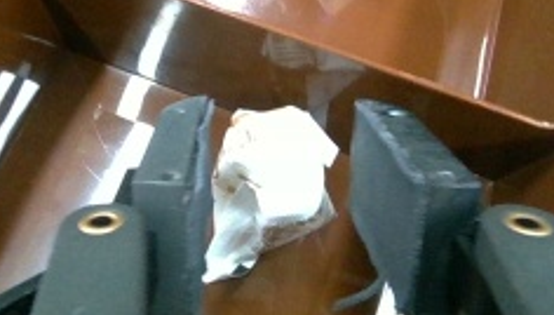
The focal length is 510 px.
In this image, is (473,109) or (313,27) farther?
(313,27)

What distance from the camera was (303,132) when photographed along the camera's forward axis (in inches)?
4.07

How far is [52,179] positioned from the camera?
13.5 centimetres

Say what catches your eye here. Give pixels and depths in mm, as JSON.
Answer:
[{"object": "crumpled white tea bag", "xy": [266, 184], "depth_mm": 100}]

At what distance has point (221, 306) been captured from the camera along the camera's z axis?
13.1 centimetres

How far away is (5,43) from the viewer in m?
0.114

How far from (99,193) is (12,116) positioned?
0.103 ft

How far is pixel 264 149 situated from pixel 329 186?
0.045m

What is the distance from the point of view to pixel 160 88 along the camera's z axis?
14.6cm

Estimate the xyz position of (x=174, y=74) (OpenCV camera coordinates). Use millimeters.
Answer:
(-28, -23, 136)

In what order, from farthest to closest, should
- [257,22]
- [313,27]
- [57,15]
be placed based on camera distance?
[313,27] > [57,15] > [257,22]

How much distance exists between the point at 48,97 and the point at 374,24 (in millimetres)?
101

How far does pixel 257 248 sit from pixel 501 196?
59mm

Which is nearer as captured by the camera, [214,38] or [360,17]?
[214,38]

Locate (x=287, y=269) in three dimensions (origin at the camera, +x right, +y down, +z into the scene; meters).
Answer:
(0.002, 0.029, 0.136)

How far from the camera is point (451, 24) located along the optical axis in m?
0.162

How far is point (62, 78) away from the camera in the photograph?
143 millimetres

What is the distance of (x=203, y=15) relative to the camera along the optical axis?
10.5 centimetres
